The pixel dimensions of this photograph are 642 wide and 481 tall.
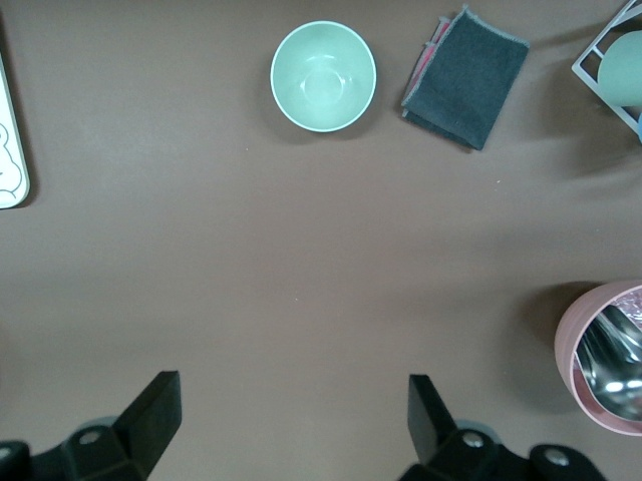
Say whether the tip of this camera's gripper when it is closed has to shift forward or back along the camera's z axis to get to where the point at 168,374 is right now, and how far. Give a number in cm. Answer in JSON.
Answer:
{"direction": "back", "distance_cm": 1.8}

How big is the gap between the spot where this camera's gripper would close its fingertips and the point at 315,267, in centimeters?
36.9

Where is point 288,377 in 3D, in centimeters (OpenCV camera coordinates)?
(-5.1, 19.5, 55.9)

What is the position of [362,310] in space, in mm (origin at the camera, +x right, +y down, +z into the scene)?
(54, 95, 543)

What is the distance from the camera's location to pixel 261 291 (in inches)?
21.15

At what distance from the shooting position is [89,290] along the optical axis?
53.6cm

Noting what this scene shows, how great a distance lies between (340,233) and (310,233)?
0.133 ft

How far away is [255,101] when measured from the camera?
49.4 centimetres

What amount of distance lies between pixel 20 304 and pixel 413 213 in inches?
22.04

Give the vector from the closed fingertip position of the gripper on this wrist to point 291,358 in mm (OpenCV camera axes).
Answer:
(-35, 106, 390)

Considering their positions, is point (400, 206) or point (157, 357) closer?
point (400, 206)

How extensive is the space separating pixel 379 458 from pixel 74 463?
1.891 ft

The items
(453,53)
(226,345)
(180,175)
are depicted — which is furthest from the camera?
(226,345)

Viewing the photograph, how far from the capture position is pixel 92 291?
0.536 meters

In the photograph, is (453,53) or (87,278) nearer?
(453,53)

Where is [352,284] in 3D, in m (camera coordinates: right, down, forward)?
(0.040, 0.058, 0.536)

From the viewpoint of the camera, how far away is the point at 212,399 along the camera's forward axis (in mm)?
565

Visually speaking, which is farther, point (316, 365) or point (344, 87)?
point (316, 365)

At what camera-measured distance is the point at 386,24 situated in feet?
1.574

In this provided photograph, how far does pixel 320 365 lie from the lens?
55.6 cm

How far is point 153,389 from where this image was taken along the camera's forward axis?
13.2cm

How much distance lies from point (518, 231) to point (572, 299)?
0.420 ft

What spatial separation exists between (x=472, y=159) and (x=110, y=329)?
1.804 feet

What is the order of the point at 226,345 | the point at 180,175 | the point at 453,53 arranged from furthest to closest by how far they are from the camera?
the point at 226,345 → the point at 180,175 → the point at 453,53

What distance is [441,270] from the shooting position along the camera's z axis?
0.533 m

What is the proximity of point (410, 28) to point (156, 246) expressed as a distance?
43.4 centimetres

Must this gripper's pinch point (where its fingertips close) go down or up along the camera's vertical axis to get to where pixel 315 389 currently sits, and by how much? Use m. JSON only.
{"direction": "down", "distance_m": 0.154}
